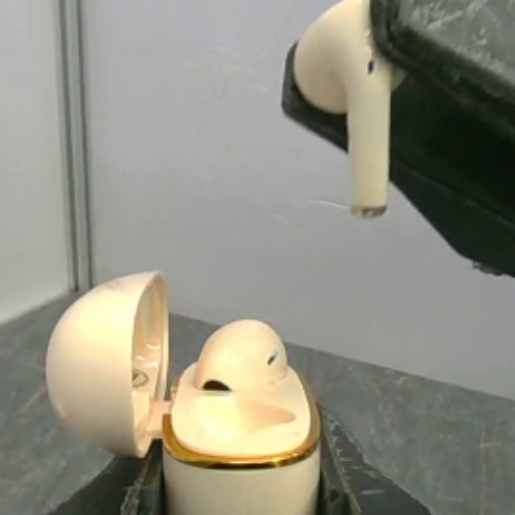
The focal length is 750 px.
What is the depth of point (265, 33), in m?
0.833
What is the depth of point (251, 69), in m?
0.855
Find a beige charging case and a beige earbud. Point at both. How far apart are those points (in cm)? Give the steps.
Beige charging case: at (238, 425), depth ≈ 10.4 cm
Beige earbud: at (341, 71), depth ≈ 10.6 cm
Gap across the image ≈ 5.2 cm
Depth gap = 10.6 − 10.4 = 0.2 cm
Distance = √(gap across the image² + depth gap²) = √(5.2² + 0.2²) = 5.2 cm
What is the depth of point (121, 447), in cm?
10.5
